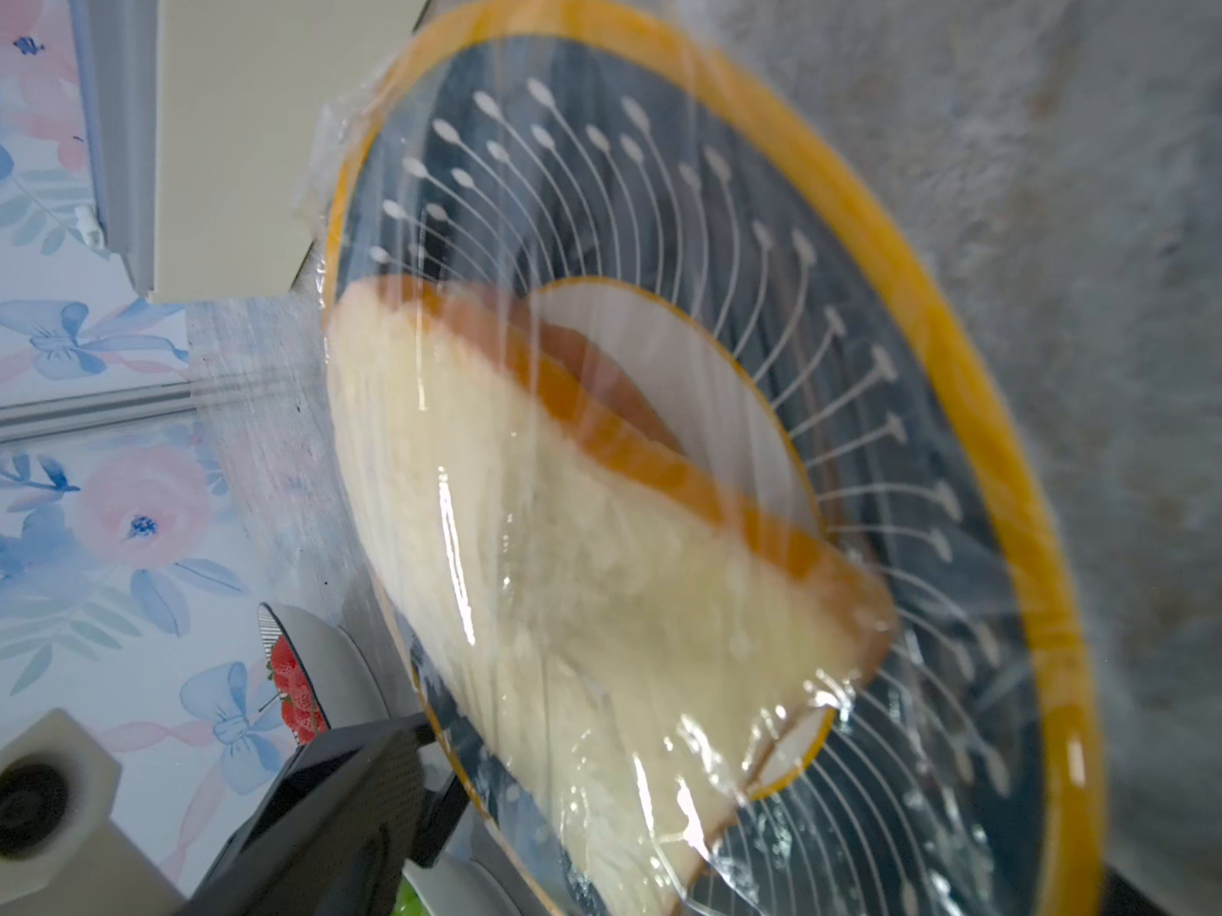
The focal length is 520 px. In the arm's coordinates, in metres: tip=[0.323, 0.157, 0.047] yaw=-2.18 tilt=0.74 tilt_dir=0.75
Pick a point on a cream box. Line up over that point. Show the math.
Cream box: at (230, 137)
Going straight down, the gripper lands at: (786, 655)
Offset right in the image ≈ -0.182 m
Offset up in the image ≈ 0.116 m
Image right, in the arm's axes = (cos(yaw), sin(yaw)) = (cos(-2.18), sin(-2.18)) = (-0.572, -0.820)
Image up, in the arm's axes = (-sin(yaw), cos(yaw)) = (0.820, -0.572)
Move = offset right × image right + offset up × image up = -0.182 × (-0.572, -0.820) + 0.116 × (0.820, -0.572) = (0.199, 0.083) m
Goal = tip + move = (0.323, 0.157) + (0.199, 0.083) = (0.522, 0.240) m
Length of the move = √(0.199² + 0.083²) = 0.216 m
Lined up already (within 0.02 m)? 0.216 ≥ 0.02, so no
